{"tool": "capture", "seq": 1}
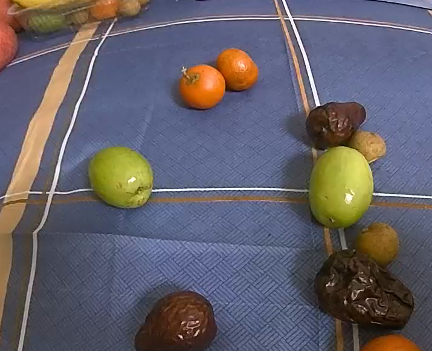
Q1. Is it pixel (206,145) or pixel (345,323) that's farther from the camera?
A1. pixel (206,145)

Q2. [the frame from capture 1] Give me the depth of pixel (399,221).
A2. approx. 22 centimetres

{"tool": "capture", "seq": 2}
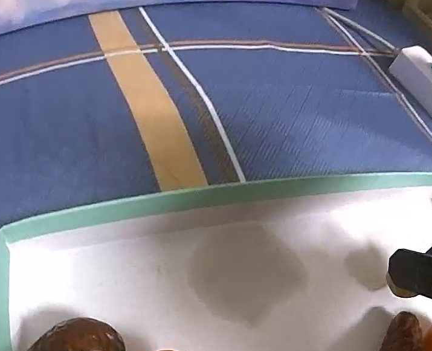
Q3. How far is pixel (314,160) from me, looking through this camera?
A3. approx. 22 centimetres

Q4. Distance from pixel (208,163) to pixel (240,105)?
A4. approx. 6 centimetres

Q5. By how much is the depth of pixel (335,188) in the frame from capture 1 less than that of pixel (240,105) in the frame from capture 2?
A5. 4 centimetres

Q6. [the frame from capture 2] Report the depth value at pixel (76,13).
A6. approx. 28 centimetres

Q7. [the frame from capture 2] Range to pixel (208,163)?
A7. approx. 20 centimetres

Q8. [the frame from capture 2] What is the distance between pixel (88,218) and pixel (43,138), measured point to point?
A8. approx. 7 centimetres

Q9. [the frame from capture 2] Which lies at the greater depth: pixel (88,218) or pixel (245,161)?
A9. pixel (245,161)

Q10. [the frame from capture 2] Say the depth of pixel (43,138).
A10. approx. 20 centimetres

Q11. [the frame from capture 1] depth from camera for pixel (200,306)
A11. approx. 17 centimetres

